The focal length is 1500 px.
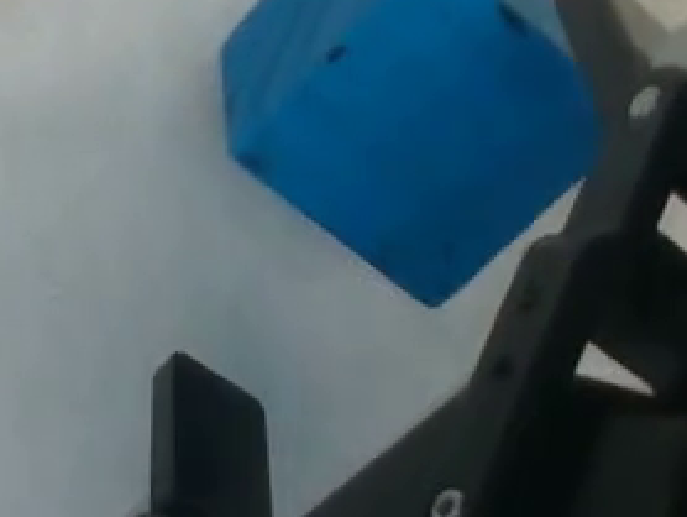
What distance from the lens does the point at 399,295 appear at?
0.334 m

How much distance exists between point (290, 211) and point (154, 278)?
0.109 ft

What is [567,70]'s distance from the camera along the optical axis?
0.250m

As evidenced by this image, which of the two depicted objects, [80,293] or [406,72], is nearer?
[406,72]

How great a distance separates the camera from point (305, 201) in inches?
10.33

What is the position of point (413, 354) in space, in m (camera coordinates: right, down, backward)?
(0.016, 0.022, -0.342)

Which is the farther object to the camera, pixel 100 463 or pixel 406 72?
pixel 100 463

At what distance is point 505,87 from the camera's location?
0.252 m

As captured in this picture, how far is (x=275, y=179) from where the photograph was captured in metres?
0.260

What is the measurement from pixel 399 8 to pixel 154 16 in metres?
0.070

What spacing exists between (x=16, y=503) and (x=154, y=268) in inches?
2.91

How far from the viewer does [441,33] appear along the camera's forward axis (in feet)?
0.809

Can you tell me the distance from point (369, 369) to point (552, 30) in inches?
4.41

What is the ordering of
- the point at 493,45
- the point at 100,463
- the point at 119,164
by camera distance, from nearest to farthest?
the point at 493,45 < the point at 119,164 < the point at 100,463

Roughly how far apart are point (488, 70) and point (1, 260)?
12.3 cm

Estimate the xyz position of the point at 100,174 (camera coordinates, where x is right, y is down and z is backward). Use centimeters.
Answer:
(-5.1, -1.8, -31.3)

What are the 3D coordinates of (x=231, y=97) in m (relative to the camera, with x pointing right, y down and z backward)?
(-0.021, -0.029, -0.277)

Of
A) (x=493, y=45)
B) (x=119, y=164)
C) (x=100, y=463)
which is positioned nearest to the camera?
(x=493, y=45)

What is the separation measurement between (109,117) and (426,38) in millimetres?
85

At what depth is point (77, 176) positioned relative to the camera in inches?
12.31

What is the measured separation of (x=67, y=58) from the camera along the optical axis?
300mm

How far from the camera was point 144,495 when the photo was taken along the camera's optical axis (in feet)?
1.168
